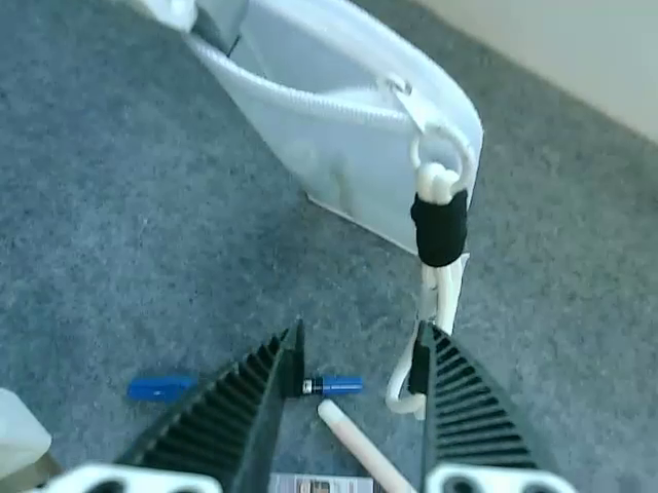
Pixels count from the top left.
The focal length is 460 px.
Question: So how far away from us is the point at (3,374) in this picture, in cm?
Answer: 27.2 centimetres, roughly.

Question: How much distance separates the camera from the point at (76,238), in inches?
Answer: About 12.6 inches from the camera.

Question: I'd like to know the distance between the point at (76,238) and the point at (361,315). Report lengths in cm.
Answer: Best guess: 20.2 centimetres.

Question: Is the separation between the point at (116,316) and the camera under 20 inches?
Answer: Yes.

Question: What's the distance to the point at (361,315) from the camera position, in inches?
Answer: The point at (361,315) sits about 12.3 inches away.

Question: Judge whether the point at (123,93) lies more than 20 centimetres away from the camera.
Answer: Yes.

